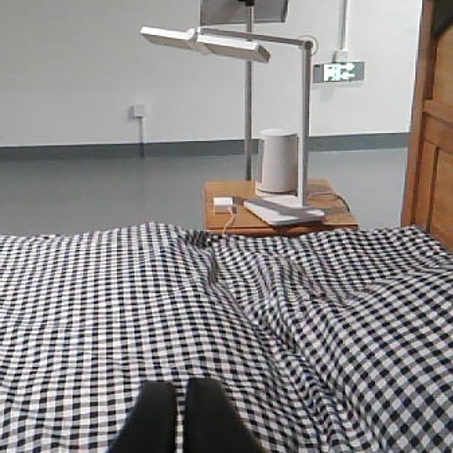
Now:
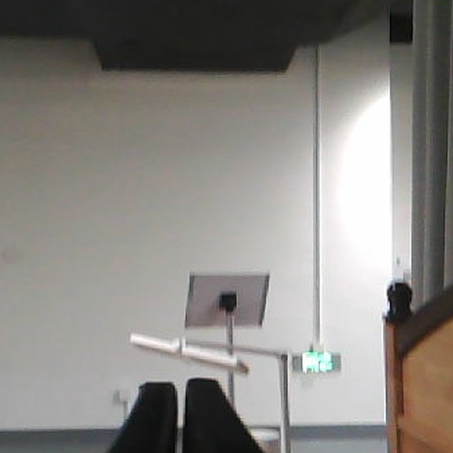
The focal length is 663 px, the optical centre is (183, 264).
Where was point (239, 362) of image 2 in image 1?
[260, 47]
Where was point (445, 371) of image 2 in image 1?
out of view
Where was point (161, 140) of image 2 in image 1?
out of view
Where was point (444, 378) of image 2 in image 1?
out of view
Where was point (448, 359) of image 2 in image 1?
out of view
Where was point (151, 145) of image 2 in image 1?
out of view
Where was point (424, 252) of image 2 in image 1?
out of view
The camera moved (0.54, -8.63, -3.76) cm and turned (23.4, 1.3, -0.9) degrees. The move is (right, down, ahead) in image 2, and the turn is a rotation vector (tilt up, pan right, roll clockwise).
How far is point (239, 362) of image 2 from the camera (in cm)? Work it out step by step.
Match in image 1: (260, 47)
Lens distortion: small
Corrected for the turn = (260, 47) rotated by (-23.4, -1.3, 0.9) degrees = (243, 326)
Shift in y = 326 - 362 = -36 px
Pixels from centre = 326 - 264 = 62 px
Depth = (focal length · move down - pixels from centre · move ahead) / shift = (663 · (-8.63) - 62 · (-3.76)) / (-36) = (-5721.69 - (-233.12)) / (-36) = -5488.57 / (-36) = 152.5 cm
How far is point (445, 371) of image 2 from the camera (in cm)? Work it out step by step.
Match in image 1: out of view, so can't triangulate
Depth ≈ 130.8 cm
